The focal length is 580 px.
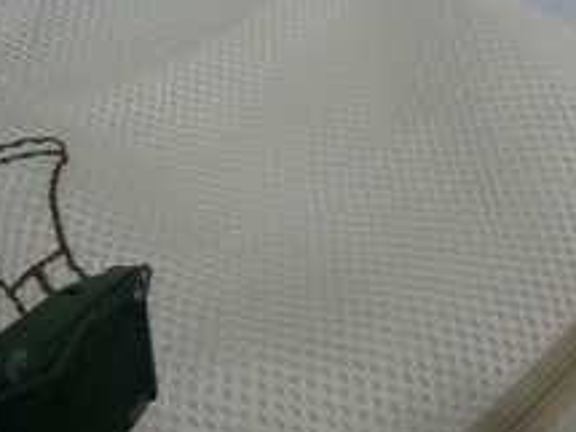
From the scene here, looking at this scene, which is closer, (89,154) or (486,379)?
(486,379)

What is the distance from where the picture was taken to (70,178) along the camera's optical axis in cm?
19.2

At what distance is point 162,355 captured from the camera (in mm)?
156

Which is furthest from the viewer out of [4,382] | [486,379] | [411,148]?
[411,148]

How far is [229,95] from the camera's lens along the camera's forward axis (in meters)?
0.21

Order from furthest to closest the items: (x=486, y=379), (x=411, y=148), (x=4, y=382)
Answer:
(x=411, y=148) → (x=486, y=379) → (x=4, y=382)

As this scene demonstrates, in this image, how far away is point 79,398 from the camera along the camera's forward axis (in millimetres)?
76

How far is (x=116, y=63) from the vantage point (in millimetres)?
226

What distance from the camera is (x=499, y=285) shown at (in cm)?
15.5

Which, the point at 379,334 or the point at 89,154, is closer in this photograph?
the point at 379,334

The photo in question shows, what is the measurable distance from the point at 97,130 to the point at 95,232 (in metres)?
0.04

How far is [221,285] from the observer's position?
0.17 meters

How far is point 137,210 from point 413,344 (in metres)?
0.09

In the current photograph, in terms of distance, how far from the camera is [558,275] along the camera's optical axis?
0.15 metres

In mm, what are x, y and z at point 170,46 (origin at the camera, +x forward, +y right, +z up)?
(228, -42, 62)

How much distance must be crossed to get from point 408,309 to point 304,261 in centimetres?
3.3

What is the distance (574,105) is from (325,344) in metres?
0.12

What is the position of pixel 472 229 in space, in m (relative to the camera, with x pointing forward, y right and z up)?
(0.168, 0.056, -0.004)

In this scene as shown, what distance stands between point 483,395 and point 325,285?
0.05 metres

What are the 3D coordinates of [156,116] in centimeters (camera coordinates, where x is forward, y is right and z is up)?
(21.0, -4.3, 3.3)

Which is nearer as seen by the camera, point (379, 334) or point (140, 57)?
point (379, 334)

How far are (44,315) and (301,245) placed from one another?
0.10m

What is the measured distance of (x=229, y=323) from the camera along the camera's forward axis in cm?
15.9
